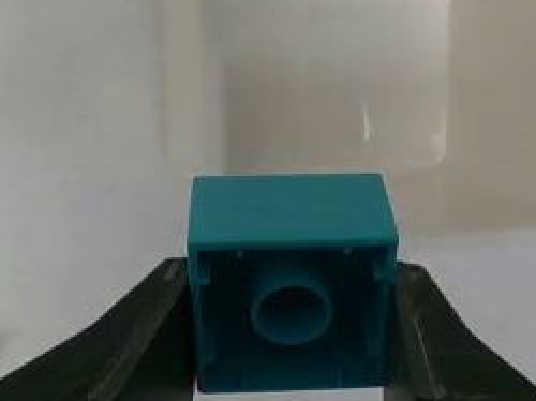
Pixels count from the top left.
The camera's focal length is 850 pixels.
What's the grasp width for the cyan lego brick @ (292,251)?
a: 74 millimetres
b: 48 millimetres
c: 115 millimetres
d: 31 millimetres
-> d
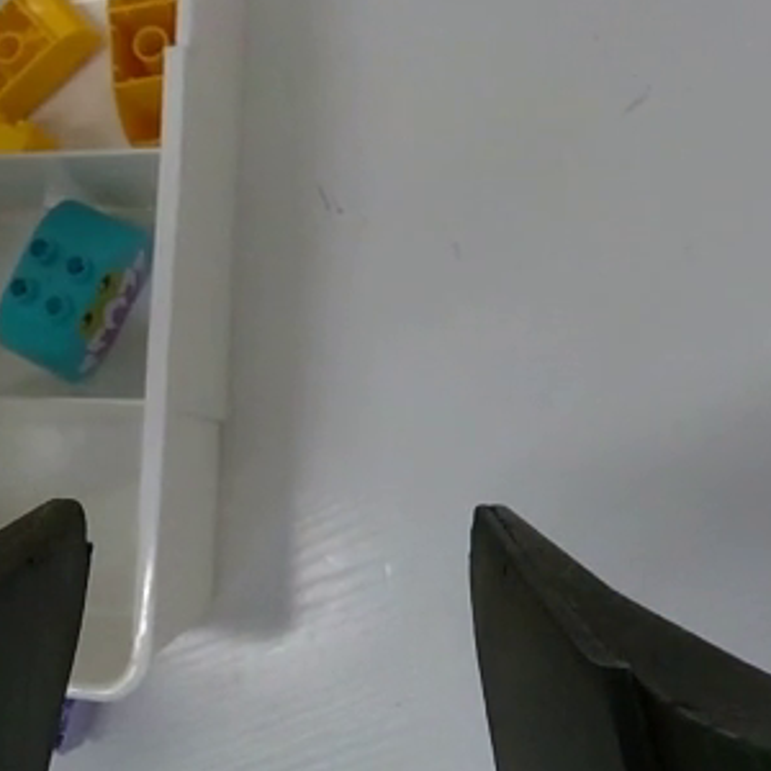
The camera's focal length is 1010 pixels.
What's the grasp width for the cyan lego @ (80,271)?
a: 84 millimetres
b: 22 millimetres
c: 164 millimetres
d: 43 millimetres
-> d
